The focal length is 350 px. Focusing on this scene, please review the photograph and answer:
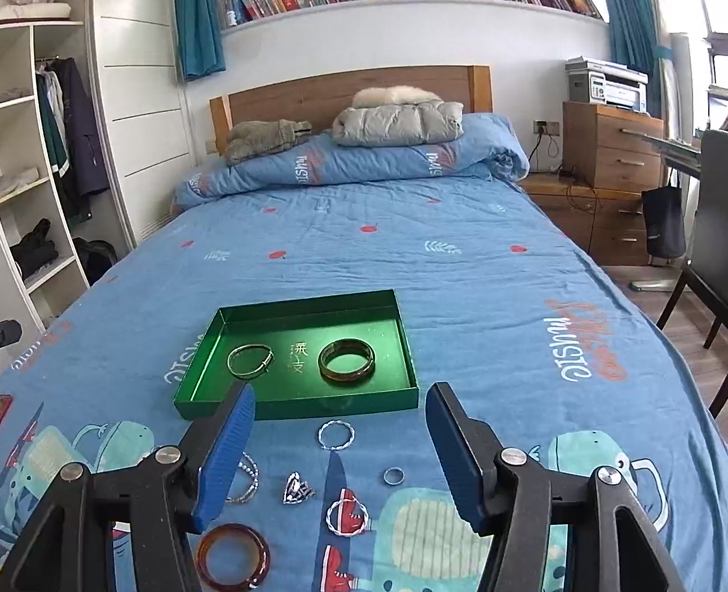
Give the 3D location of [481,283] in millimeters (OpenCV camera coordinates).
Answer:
(219, -24, 624)

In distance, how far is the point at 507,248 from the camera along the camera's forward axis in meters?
0.752

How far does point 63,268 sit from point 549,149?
2574mm

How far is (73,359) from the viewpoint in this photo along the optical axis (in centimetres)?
51.3

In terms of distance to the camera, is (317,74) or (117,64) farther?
(317,74)

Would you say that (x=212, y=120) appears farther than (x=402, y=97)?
Yes

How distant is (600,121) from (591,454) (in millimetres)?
1631

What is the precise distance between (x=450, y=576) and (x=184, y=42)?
7.807ft

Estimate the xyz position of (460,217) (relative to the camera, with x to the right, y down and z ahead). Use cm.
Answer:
(27.7, -22.2, 94.9)

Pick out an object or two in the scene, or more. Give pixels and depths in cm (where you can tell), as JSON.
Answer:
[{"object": "bead chain", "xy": [248, 479]}, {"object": "green tray", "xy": [400, 329], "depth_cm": 48.5}, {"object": "thin gold bangle", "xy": [251, 360]}, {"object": "dark green bangle", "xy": [348, 360]}, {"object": "amber bangle", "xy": [232, 558]}, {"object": "small ring", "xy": [393, 474]}]

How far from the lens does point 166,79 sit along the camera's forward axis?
1.505 m

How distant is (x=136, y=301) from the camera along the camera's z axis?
0.688 metres

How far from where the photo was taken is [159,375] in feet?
1.513

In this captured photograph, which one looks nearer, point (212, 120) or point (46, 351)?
point (46, 351)

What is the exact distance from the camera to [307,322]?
0.549 meters

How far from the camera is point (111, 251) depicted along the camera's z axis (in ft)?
4.700

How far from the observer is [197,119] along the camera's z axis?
1.770 metres

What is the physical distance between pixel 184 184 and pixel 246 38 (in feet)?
3.210
